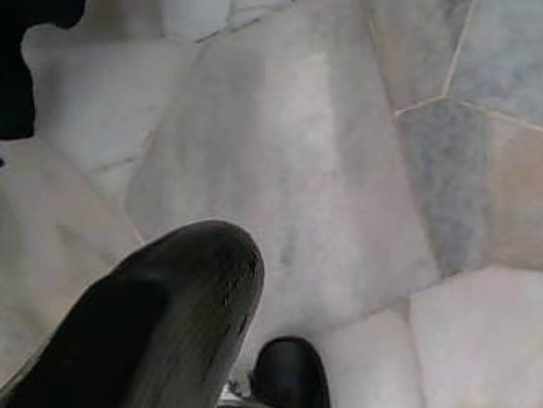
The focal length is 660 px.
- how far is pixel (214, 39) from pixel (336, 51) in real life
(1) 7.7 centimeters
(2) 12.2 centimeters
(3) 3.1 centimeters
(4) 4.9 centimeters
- 2
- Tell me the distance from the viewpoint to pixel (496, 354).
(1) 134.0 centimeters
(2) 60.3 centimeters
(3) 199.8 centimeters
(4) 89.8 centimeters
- 2
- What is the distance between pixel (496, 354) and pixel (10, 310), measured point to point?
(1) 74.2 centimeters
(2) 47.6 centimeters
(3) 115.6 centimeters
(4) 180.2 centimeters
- 2
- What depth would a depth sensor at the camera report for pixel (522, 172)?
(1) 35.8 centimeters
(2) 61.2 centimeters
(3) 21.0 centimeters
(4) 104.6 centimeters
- 2
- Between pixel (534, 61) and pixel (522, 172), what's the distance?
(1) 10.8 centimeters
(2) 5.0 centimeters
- 1
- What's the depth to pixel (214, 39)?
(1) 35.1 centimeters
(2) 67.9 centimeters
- 2
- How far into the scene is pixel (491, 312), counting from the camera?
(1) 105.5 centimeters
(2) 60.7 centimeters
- 2
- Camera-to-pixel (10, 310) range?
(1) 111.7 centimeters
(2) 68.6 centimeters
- 2
